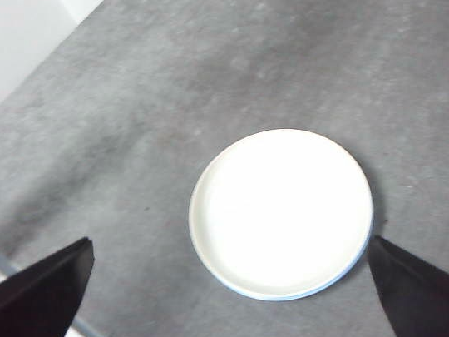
The distance from the fingertips to the blue plate near (278, 296) is 10.9 inches.
Measured left/right from the fingertips, the white plate near (281, 210) sits 2.4 inches to the right.
The distance from the camera to the white plate near (281, 210) comes out to 17.4 inches.
